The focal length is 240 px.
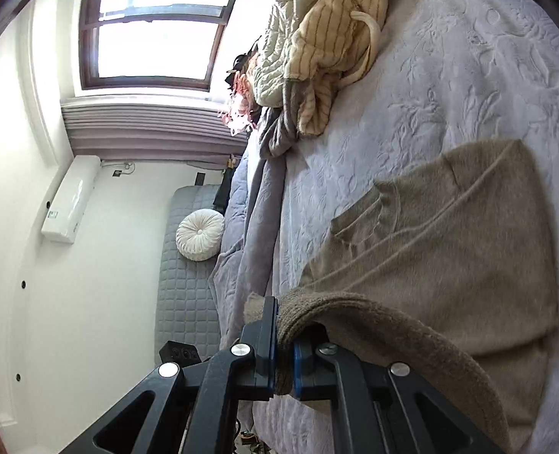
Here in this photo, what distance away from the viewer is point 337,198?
40.3cm

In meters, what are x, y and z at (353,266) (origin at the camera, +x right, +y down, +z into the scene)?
(0.111, 0.059, 0.337)

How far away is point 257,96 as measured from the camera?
590 millimetres

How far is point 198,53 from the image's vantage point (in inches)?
59.33

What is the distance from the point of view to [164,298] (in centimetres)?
134.2

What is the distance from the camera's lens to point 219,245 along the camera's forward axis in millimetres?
1471

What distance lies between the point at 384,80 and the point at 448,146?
15.9 cm

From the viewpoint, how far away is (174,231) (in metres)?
1.607

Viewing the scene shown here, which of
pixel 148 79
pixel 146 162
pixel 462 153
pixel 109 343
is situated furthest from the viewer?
pixel 146 162

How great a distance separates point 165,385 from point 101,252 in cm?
205.6

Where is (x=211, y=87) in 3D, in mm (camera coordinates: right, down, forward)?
(-563, -1178, 1651)

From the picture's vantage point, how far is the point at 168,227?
1.647 meters

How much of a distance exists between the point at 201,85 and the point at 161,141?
2.120ft

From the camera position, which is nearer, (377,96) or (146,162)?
(377,96)

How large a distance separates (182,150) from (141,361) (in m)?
1.910

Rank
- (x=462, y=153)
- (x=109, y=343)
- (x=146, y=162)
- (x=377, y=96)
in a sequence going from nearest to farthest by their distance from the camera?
1. (x=462, y=153)
2. (x=377, y=96)
3. (x=109, y=343)
4. (x=146, y=162)

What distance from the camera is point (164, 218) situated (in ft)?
6.203

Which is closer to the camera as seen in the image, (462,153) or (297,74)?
(462,153)

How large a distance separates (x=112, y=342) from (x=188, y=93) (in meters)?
2.124

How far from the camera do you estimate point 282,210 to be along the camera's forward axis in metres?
0.690

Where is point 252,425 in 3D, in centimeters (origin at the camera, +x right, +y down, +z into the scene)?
(-11.5, 79.8, 69.1)

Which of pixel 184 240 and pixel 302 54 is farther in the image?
pixel 184 240

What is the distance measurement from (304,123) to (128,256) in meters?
1.773
